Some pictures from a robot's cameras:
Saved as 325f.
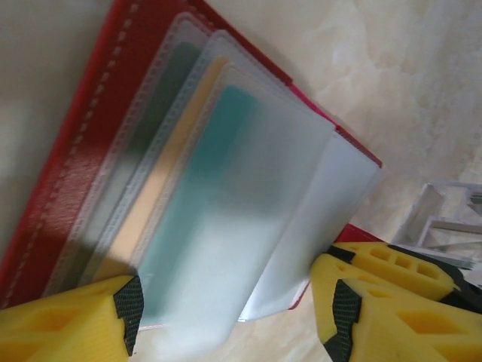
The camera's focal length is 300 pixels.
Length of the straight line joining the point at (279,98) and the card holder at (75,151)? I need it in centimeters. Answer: 6.1 centimeters.
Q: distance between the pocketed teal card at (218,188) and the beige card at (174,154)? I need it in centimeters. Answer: 2.0 centimeters.
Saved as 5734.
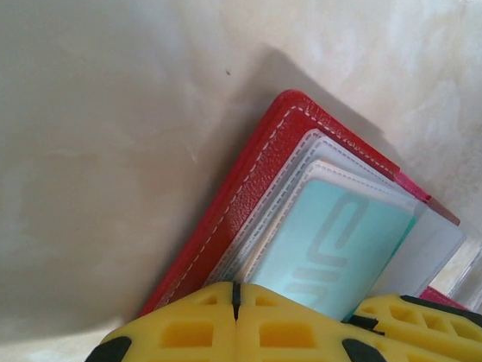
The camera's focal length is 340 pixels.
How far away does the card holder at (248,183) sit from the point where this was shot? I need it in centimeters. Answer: 7.9 centimeters.
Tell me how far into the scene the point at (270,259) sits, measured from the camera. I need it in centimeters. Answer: 9.3 centimeters.
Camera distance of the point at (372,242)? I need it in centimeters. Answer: 11.5 centimeters.
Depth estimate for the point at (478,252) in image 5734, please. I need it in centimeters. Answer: 26.4 centimeters.
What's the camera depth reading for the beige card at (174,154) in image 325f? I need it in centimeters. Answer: 8.2 centimeters.
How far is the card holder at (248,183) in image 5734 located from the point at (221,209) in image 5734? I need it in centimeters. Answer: 0.9 centimeters.
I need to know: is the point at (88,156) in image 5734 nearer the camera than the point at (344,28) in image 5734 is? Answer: Yes.
